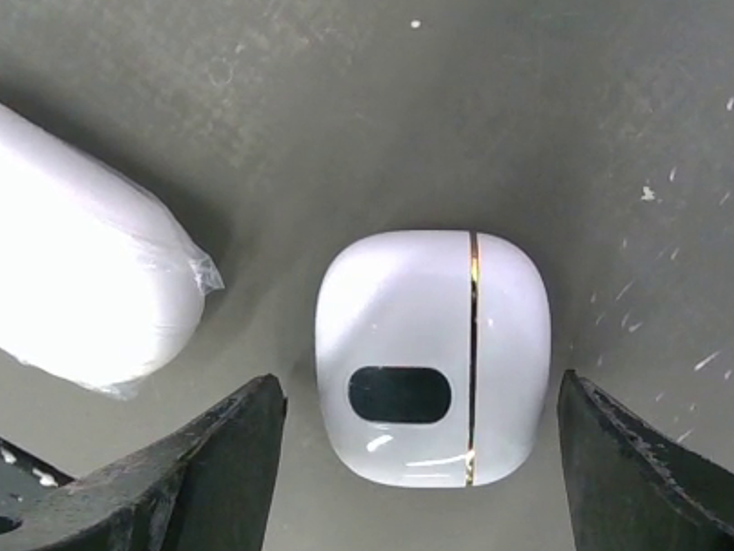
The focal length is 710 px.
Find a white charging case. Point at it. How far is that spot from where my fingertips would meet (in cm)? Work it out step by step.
Where the fingertips would meet: at (420, 390), depth ≈ 14.9 cm
White charging case: at (432, 341), depth ≈ 13.0 cm
Forward = object depth − fingertip depth = 13.0 − 14.9 = -1.9 cm
Right of the fingertips ≈ 0.3 cm
Down from the fingertips ≈ -1.1 cm
Total distance = √(forward² + right² + down²) = √((-1.9)² + 0.3² + (-1.1)²) = 2.2 cm
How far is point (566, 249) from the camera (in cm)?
14.5
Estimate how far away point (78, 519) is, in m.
0.08
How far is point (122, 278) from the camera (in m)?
0.12
